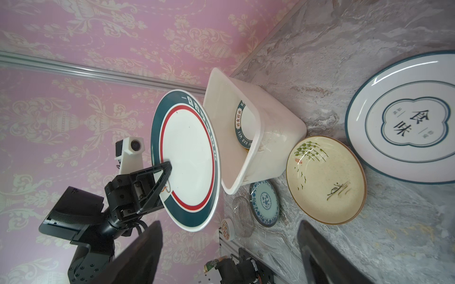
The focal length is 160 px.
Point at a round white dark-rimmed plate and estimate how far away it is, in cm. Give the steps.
Pixel: (400, 120)
Edge pixels: (400, 61), (400, 179)
Apparent span = 179 - 61 = 118 px
Physical span ≈ 17.7 cm
Depth = focal length * physical span / apparent span = 160 * 17.7 / 118 = 24.0 cm
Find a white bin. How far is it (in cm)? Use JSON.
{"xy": [259, 164], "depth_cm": 37.9}
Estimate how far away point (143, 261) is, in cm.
7.6
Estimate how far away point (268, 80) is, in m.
0.550
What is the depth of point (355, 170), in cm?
30.5
